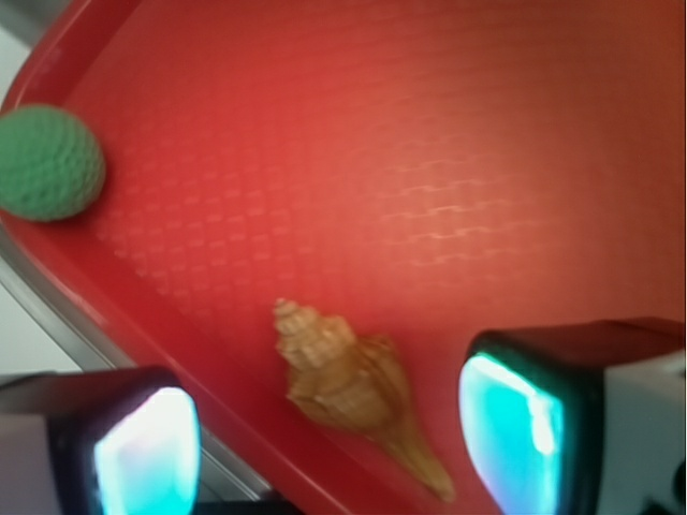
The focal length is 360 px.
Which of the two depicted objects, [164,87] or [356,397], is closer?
[356,397]

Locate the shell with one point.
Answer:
[349, 386]

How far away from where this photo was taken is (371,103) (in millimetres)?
132

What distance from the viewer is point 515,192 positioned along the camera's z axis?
12.6 centimetres

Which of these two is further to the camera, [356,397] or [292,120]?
[292,120]

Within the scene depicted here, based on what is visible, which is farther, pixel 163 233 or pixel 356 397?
pixel 163 233

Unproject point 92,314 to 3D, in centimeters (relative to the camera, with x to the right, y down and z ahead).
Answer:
(-8.0, 1.8, 11.7)

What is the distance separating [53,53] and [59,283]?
9.2cm

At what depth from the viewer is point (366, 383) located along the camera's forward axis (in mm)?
95

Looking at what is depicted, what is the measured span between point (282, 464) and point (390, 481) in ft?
0.131

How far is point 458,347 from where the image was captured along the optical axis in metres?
0.123

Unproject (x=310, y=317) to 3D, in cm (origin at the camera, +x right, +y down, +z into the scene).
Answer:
(-0.4, 1.6, 10.3)

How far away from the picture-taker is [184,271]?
133 mm

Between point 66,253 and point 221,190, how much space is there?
0.060 m

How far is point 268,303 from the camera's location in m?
0.129

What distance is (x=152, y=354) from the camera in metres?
0.114

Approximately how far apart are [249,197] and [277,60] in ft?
0.184

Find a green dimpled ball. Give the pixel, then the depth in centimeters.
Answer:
[45,161], 10.5 centimeters

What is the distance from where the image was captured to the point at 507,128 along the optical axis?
0.420 feet
